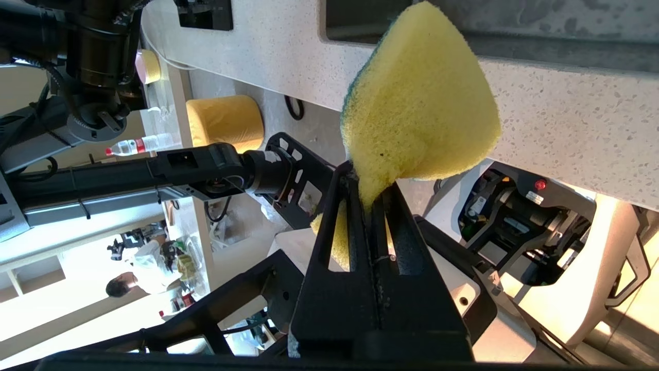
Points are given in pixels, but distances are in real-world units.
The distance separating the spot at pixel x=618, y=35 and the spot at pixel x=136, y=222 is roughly 4480 millimetres.
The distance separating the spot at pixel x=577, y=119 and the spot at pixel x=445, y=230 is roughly 927 millimetres.
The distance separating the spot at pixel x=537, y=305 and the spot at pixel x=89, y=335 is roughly 3761 millimetres.
